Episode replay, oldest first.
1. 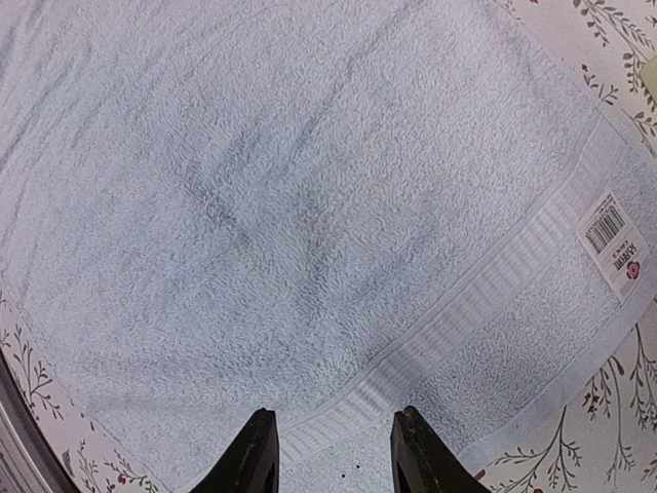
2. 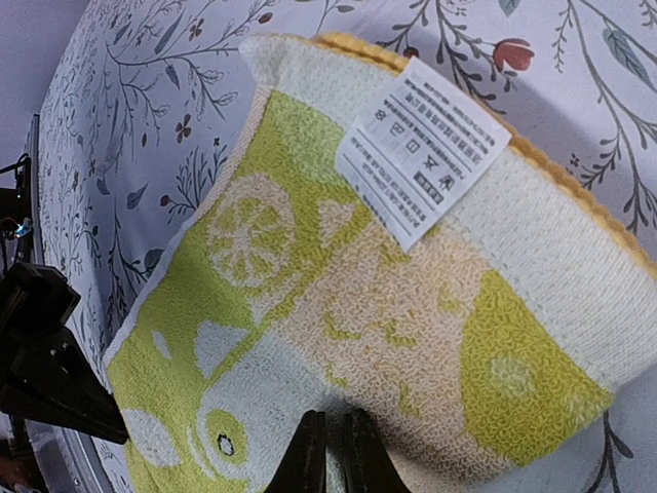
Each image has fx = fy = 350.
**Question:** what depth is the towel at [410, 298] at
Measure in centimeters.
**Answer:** 8.4 cm.

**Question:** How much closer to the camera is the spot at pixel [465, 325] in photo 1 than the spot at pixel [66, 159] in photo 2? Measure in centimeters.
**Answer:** 13.5 cm.

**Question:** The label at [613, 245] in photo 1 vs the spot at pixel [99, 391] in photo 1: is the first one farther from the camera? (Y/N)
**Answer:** N.

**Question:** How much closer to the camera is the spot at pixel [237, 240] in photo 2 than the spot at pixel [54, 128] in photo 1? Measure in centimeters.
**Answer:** 5.2 cm.

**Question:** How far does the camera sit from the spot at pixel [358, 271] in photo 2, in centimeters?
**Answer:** 9.2 cm.

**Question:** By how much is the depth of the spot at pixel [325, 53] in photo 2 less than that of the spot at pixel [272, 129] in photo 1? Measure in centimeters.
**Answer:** 5.3 cm.

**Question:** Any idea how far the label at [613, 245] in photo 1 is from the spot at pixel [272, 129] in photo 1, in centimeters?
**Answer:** 17.3 cm.

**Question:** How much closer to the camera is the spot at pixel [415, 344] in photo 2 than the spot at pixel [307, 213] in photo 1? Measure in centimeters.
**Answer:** 6.6 cm.

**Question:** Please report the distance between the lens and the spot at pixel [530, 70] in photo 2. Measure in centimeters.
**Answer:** 7.5 cm.

